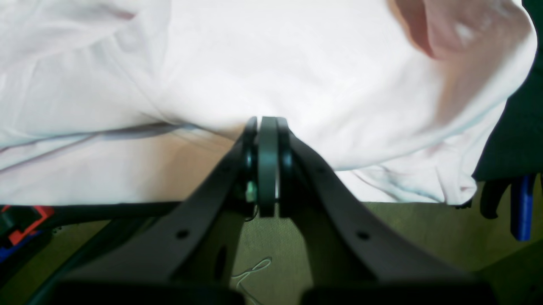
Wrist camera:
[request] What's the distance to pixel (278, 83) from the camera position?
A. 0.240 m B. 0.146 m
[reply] B. 0.146 m
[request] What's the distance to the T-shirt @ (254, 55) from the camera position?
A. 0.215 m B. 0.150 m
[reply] B. 0.150 m
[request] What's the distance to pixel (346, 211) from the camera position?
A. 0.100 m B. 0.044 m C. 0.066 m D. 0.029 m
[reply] C. 0.066 m
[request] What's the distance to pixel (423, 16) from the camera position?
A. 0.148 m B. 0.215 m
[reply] A. 0.148 m
